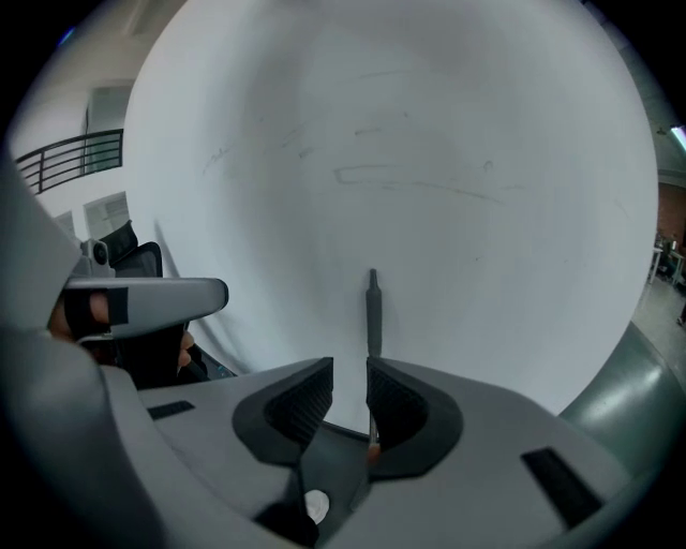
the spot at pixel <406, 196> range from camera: 15.9 cm
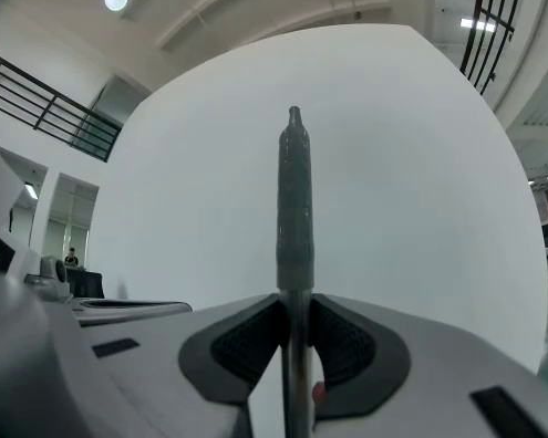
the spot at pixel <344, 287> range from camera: 27.8 cm
